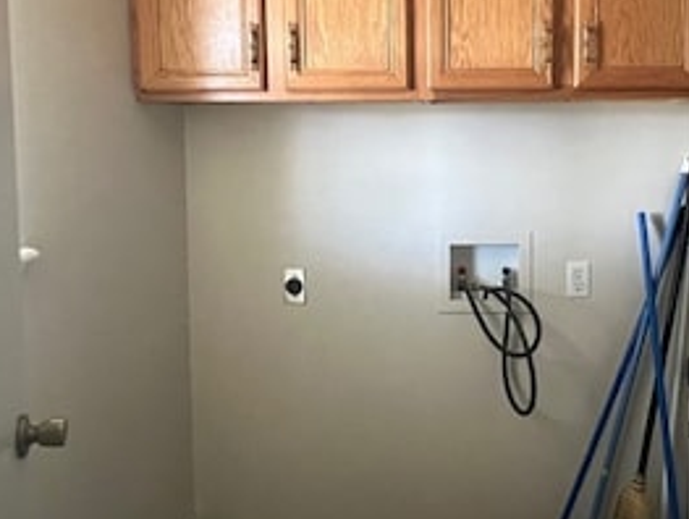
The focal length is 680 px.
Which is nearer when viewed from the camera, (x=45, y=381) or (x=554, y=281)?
(x=45, y=381)

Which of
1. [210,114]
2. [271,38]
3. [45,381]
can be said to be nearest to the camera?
[45,381]

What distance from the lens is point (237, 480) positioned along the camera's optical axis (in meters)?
2.50

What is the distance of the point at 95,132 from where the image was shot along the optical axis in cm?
180

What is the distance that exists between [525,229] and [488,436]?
2.33 ft

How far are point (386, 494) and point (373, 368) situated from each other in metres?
0.43

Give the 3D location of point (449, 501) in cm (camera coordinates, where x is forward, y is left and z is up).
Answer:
(238, -38, -81)

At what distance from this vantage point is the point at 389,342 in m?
2.35

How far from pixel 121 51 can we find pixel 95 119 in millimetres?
253

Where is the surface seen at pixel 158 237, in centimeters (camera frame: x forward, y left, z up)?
(218, 54, 8)

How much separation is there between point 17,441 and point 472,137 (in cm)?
152

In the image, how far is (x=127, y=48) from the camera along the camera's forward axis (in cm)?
197

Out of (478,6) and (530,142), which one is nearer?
(478,6)

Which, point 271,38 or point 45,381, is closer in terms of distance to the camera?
point 45,381

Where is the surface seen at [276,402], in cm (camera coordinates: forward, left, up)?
(245, 20, -47)

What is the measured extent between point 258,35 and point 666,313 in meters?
1.54

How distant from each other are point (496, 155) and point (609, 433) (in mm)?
999

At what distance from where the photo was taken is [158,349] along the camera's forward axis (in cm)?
222

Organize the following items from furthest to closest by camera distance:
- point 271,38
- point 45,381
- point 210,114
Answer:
point 210,114, point 271,38, point 45,381

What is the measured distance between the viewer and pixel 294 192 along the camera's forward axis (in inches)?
91.5

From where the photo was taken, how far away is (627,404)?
7.23 ft

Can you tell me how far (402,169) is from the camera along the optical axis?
2.25 m

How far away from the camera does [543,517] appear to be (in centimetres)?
233
